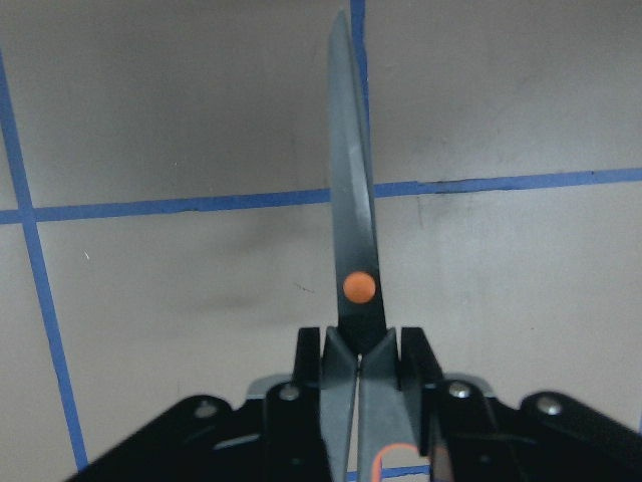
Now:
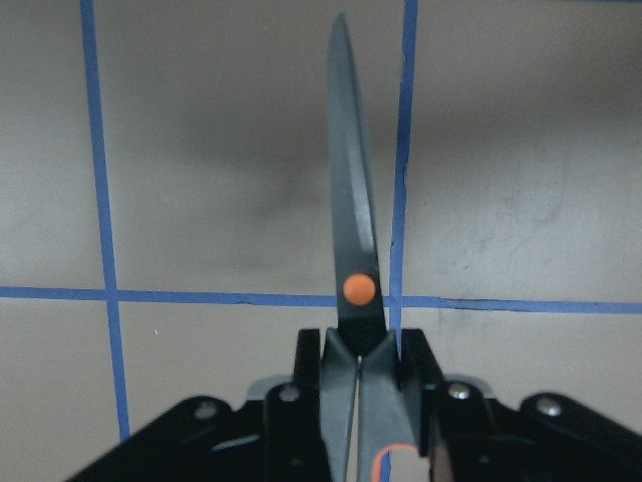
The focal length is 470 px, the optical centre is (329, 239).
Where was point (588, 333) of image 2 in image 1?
[586, 209]
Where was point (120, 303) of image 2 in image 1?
[39, 225]
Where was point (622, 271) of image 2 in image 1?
[618, 132]
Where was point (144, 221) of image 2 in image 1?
[56, 118]
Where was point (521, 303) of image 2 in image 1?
[509, 180]
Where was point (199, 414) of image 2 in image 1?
on the gripper
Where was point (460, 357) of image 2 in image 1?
[447, 252]
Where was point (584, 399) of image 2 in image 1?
[588, 287]
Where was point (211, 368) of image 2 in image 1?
[158, 294]
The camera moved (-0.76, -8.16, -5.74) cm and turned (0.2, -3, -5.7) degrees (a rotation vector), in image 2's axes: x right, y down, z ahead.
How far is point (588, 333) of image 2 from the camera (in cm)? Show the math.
Match in image 1: (586, 209)
Lens distortion: small
Corrected for the turn = (586, 209) rotated by (-0.2, 3, 5.7) degrees = (621, 237)
Disparity in y = 237 − 333 = -96 px
Pixels from centre = 237 − 239 = -2 px
Depth = (focal length × move down − pixels from centre × move ahead) ÷ disparity = (470 × (-8.16) − (-2) × (-5.74)) ÷ (-96) = (-3835.2 − 11.48) ÷ (-96) = -3846.68 ÷ (-96) = 40.1 cm
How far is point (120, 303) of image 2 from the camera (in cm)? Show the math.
Match in image 1: (39, 225)
Lens distortion: small
Corrected for the turn = (39, 225) rotated by (-0.2, 3, 5.7) degrees = (75, 200)
Disparity in y = 200 − 303 = -103 px
Pixels from centre = 200 − 239 = -39 px
Depth = (focal length × move down − pixels from centre × move ahead) ÷ disparity = (470 × (-8.16) − (-39) × (-5.74)) ÷ (-103) = (-3835.2 − 223.86) ÷ (-103) = -4059.06 ÷ (-103) = 39.4 cm
